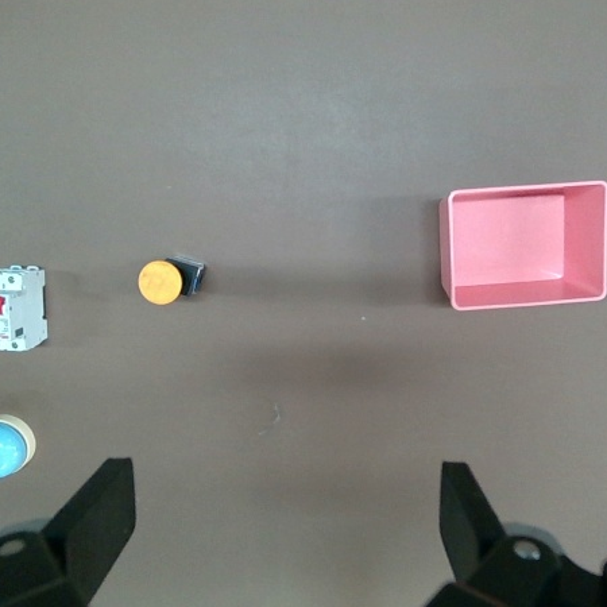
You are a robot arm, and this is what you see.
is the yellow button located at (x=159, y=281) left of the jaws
Yes.

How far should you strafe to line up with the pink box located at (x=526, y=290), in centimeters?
Right 21.1 centimeters.

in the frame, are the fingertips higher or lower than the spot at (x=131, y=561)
Higher.

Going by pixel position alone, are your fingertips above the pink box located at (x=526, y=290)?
No.

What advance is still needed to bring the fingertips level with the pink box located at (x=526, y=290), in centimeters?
35.3 centimeters.

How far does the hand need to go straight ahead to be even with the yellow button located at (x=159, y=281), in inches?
11.8 inches.

